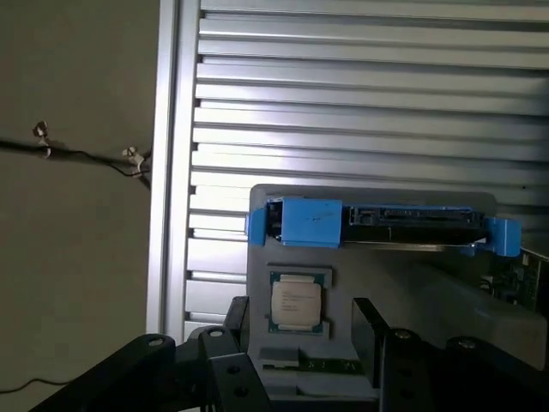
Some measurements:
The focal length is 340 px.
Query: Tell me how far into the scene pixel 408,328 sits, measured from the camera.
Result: Around 29.5 cm.
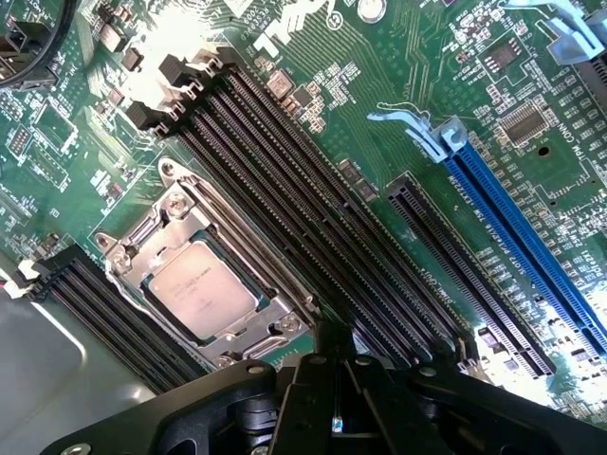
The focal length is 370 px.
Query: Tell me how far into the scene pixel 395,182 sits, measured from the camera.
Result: Around 12.8 cm.
